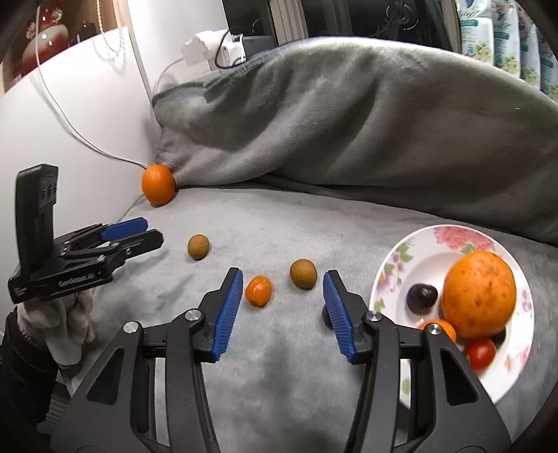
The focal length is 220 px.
Quick one: is the brown fruit at (303,274) under 0.4 inches wide? Return a boolean. false
distance from camera to the flowered plate in inches? 6.4 inches
Estimate depth: the small orange fruit at (259,290). Measure in inches. 7.1 inches
Estimate the distance from the camera to the dark fruit at (422,297). Measure in inches. 5.3 inches
So how far away from us is the brown fruit at (303,274) in this picture in inches? 7.2 inches
